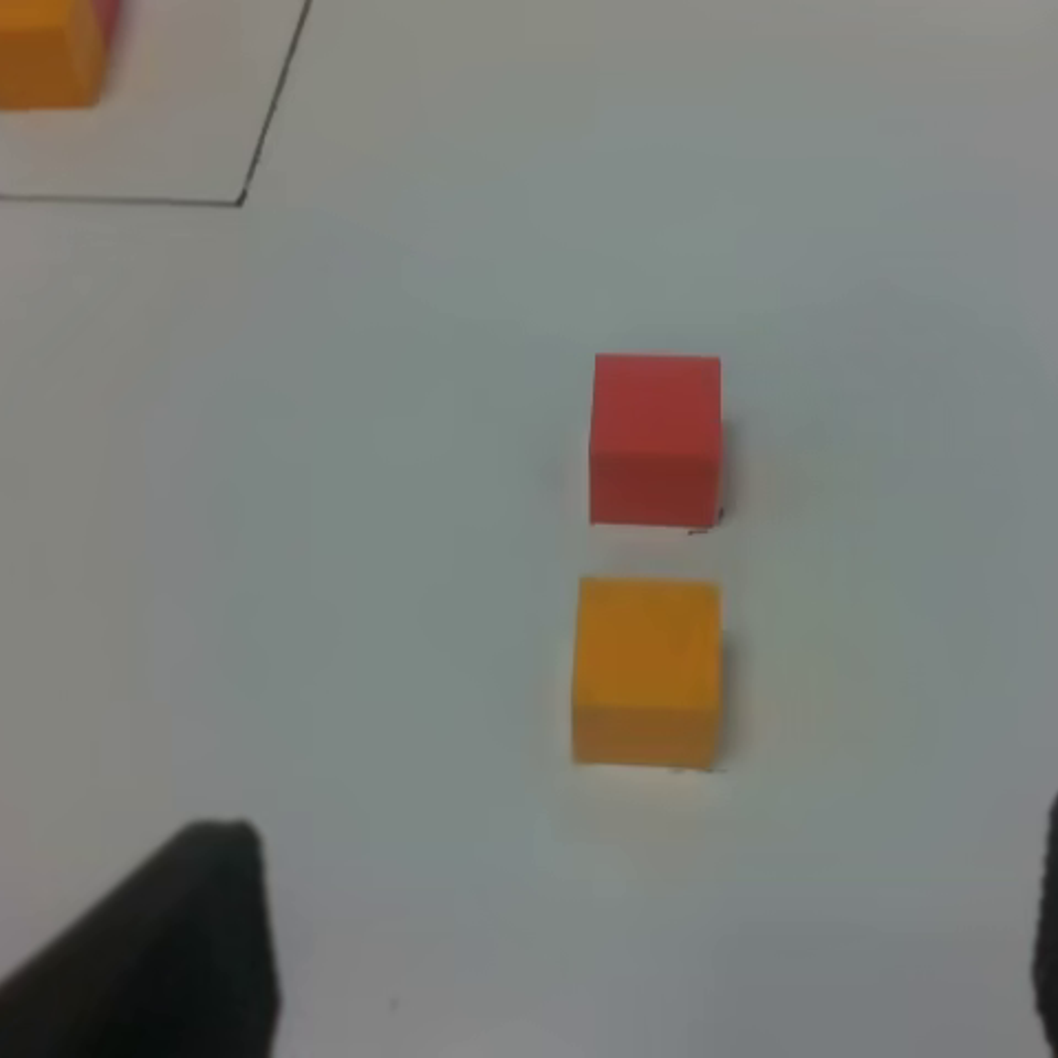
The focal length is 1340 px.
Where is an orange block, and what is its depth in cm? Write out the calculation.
Position in the image: (646, 688)
Endpoints: (645, 764), (651, 581)
Size in pixels = √((651 - 645)² + (764 - 581)²) = 183 px
Actual size ≈ 5.3 cm
Distance from the camera = focal length · actual size / size in pixels = 1340 · 5.3 / 183 = 38.8 cm
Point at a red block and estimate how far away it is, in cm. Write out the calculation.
Position in the image: (655, 413)
Endpoints: (651, 523), (661, 356)
Size in pixels = √((661 - 651)² + (523 - 356)²) = 167 px
Actual size ≈ 5.4 cm
Distance from the camera = focal length · actual size / size in pixels = 1340 · 5.4 / 167 = 43.3 cm
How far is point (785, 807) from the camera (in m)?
0.388
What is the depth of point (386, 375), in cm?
48.0
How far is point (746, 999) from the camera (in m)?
0.358
